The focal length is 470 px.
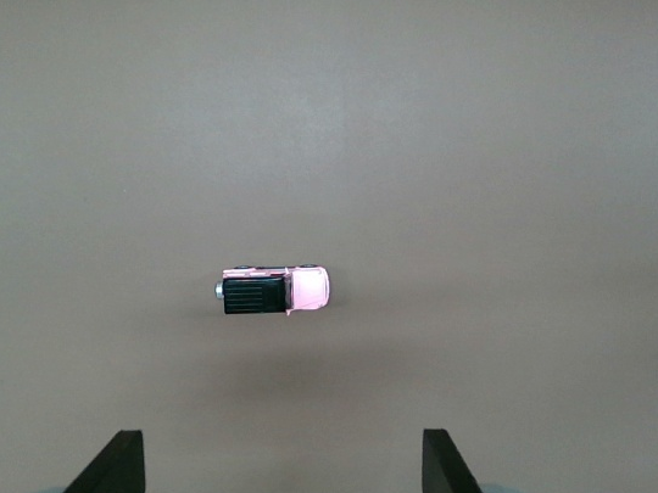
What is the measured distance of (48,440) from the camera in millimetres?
591

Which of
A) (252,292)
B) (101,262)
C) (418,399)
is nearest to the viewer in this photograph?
(252,292)

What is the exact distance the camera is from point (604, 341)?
614 millimetres

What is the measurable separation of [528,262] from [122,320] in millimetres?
513

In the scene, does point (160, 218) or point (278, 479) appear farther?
point (278, 479)

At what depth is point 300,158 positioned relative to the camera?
568 millimetres

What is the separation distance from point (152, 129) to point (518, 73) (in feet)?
1.438

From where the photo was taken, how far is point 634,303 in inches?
24.02

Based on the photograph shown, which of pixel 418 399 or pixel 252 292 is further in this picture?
pixel 418 399

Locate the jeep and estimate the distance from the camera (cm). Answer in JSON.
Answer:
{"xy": [274, 291], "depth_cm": 53.4}

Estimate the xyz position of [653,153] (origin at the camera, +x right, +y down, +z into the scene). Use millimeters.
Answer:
(397, -113, 589)

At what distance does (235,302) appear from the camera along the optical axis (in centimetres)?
53.4

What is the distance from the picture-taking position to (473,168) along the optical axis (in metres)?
0.580

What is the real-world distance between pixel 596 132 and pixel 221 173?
456 millimetres

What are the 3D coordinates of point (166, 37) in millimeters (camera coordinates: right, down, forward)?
(-188, -242, 543)

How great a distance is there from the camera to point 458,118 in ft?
1.875

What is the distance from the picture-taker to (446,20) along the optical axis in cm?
55.8

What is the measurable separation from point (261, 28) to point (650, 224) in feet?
1.746
